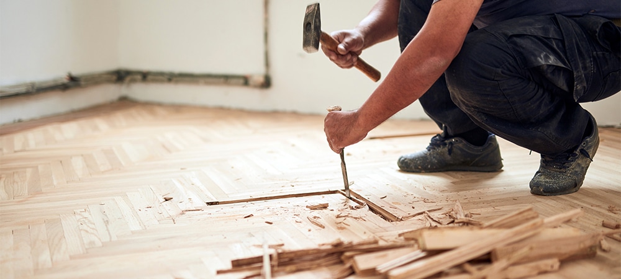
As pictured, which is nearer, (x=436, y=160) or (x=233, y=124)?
(x=436, y=160)

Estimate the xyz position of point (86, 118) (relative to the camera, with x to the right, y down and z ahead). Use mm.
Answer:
(-1372, -127, 3201)

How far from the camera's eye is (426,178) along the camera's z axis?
194cm

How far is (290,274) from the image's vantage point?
3.93ft

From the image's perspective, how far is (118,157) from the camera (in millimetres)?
2320

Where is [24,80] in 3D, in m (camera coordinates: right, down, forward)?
(-1.67, -0.34, 3.05)

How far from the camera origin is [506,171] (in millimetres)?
2004

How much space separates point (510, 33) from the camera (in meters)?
1.53

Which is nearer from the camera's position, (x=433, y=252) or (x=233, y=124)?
(x=433, y=252)

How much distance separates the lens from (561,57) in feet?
5.00

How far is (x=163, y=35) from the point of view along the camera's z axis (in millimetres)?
3713

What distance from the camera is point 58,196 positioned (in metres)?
1.79

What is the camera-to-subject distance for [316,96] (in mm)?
3441

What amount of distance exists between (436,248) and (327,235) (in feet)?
1.13

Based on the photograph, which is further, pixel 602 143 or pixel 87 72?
pixel 87 72

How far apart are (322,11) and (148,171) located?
5.33 ft

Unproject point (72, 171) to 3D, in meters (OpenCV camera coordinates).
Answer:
(-0.96, 0.13, 2.11)

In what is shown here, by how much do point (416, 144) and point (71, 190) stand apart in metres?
1.54

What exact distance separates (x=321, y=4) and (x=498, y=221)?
2.29 metres

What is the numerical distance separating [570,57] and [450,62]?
38 cm

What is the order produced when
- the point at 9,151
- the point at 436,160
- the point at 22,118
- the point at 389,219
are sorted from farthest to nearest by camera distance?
the point at 22,118, the point at 9,151, the point at 436,160, the point at 389,219

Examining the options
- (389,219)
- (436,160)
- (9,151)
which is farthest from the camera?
(9,151)

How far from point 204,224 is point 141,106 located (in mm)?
2404
